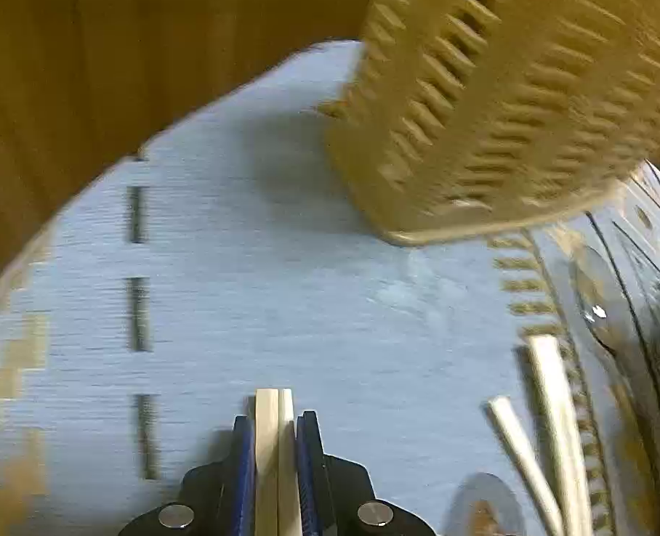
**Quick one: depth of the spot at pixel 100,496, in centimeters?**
Approximately 11 centimeters

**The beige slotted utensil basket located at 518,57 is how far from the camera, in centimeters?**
Approximately 10 centimeters

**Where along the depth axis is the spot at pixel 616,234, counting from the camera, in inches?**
Approximately 9 inches

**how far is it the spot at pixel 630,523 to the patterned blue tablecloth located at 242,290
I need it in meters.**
Approximately 0.19 meters

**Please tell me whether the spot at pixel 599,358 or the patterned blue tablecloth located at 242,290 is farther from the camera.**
The spot at pixel 599,358

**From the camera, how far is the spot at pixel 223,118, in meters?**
Approximately 0.19 meters

